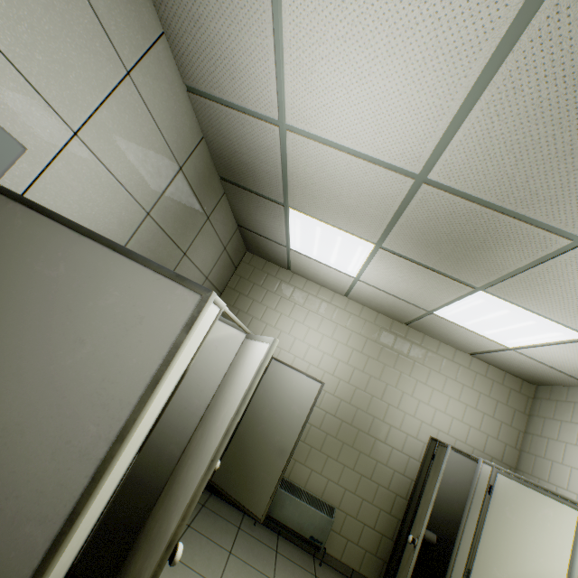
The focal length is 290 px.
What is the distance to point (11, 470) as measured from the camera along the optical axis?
3.10ft

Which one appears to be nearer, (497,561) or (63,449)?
(63,449)

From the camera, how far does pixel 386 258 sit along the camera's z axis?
2963 millimetres

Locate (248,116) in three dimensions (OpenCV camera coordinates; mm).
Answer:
(-290, -1242, 2086)

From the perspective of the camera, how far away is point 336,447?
4.02 m

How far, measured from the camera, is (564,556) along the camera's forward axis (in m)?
1.83

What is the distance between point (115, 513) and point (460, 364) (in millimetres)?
4424

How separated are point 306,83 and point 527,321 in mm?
2881

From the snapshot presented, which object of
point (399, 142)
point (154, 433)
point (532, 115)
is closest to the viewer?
point (532, 115)

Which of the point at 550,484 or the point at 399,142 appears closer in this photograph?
the point at 399,142

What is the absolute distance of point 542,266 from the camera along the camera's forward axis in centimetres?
205

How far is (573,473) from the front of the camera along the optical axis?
3.17 meters

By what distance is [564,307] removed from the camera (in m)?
2.34

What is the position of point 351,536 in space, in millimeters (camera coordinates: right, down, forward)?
(808, 3180, 3721)

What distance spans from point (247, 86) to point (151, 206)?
3.83 feet

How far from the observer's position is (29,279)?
114cm

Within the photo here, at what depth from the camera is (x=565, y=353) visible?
9.75 ft

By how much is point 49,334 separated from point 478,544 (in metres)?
3.49

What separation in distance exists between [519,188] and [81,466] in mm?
2359

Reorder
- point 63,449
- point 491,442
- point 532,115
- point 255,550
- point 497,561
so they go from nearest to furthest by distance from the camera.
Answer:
point 63,449, point 532,115, point 497,561, point 255,550, point 491,442

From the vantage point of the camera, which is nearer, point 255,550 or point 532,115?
point 532,115

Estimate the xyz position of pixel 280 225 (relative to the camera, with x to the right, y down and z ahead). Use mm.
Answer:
(-101, -753, 3418)

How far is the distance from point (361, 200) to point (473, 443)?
152 inches
